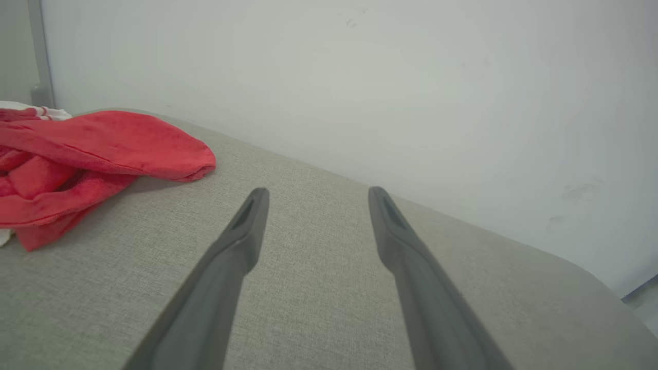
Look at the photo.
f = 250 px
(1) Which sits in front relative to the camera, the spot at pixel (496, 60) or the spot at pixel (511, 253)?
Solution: The spot at pixel (511, 253)
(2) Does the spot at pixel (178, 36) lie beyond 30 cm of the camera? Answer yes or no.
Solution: Yes
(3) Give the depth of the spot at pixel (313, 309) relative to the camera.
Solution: 23.1 cm
